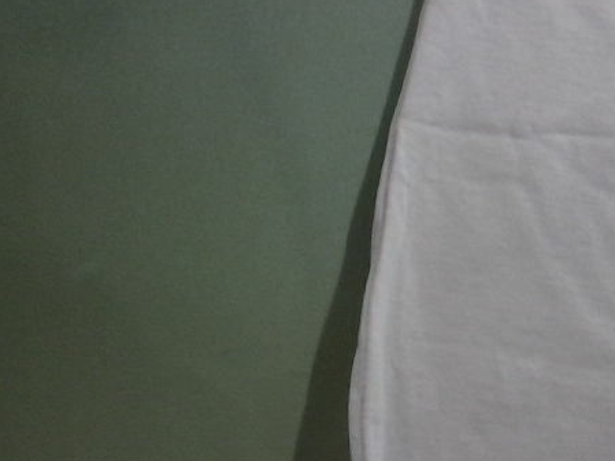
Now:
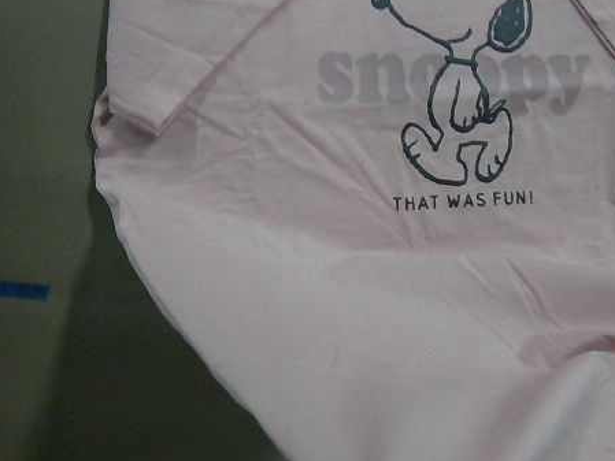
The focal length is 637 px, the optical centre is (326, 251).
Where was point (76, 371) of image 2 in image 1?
out of view
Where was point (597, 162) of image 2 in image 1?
out of view
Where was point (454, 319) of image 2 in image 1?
out of view
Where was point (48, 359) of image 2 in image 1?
out of view
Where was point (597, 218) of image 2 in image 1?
out of view
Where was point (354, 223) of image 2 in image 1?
out of view
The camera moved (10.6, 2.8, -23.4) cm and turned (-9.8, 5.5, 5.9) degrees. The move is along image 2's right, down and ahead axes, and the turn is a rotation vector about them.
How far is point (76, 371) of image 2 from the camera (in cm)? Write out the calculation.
Same point in image 1: out of view, so can't triangulate
Depth by eye ≈ 40.9 cm
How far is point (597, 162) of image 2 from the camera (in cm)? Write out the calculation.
Same point in image 1: out of view, so can't triangulate
Depth by eye ≈ 47.9 cm
